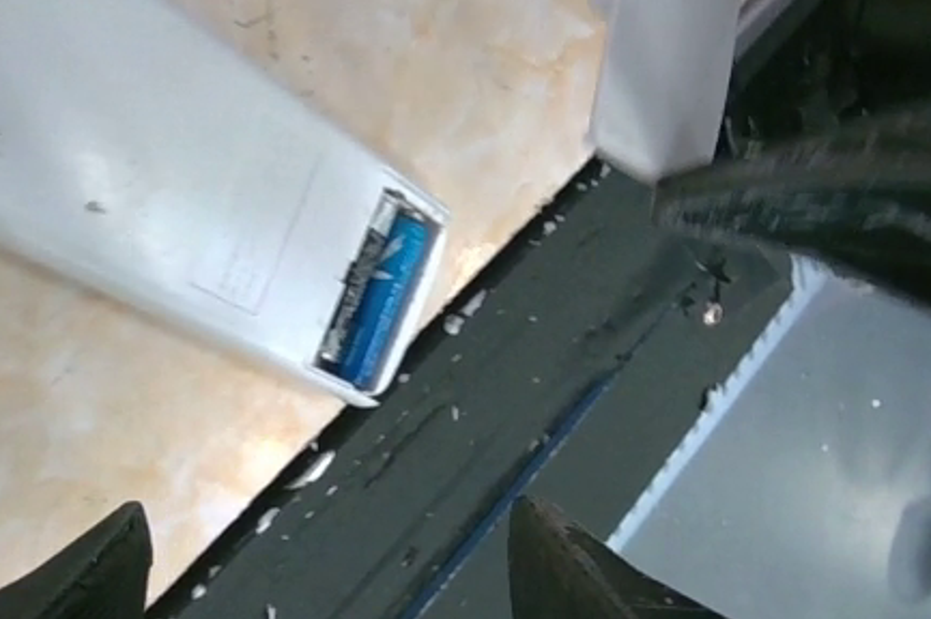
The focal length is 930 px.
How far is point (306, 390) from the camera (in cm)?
23.3
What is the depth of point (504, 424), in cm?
28.3
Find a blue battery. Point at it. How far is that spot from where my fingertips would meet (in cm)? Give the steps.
Where the fingertips would meet: at (335, 521), depth ≈ 14.9 cm
Blue battery: at (405, 248), depth ≈ 22.0 cm
Forward = object depth - fingertip depth = 22.0 - 14.9 = 7.1 cm
Right of the fingertips ≈ 1.6 cm
Down from the fingertips ≈ -5.5 cm
Straight-line distance = √(forward² + right² + down²) = √(7.1² + 1.6² + (-5.5)²) = 9.1 cm
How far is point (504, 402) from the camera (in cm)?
28.0
